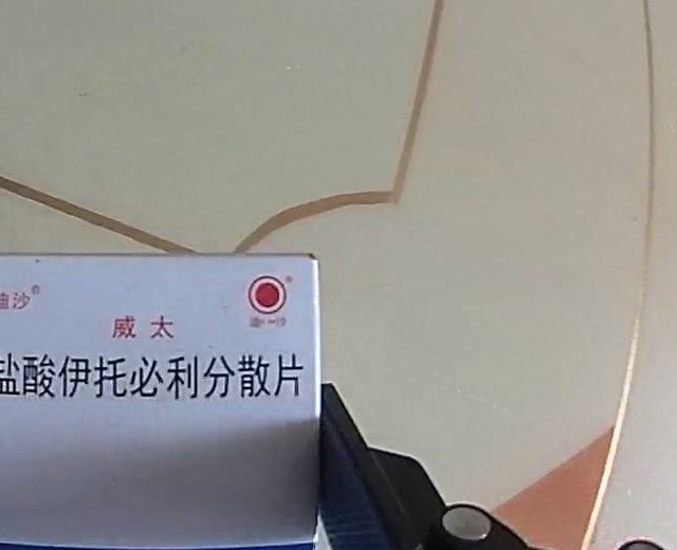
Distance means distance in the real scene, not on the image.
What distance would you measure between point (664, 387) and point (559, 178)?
84mm

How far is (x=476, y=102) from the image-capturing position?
220 millimetres

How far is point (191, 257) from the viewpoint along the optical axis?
0.107 metres

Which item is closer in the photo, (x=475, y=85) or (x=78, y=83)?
(x=78, y=83)

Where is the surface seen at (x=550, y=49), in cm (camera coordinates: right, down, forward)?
(8.8, -8.4, 23.7)

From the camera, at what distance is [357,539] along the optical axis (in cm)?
9.2

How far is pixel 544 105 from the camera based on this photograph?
22.8 cm

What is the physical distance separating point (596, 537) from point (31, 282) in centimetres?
18.8

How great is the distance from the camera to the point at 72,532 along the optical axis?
0.093m

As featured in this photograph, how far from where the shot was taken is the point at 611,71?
0.797ft

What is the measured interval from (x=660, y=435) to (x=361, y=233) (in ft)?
0.431

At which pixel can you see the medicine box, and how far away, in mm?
(141, 473), 98 mm

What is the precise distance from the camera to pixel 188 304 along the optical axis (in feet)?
0.344

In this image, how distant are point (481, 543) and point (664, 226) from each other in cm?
19.1

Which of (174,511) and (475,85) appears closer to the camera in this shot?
(174,511)

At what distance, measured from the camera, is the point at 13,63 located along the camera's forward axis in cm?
18.1

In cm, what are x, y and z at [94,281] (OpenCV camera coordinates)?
(-4.0, 0.1, 10.1)

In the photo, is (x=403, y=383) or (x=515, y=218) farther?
(x=515, y=218)
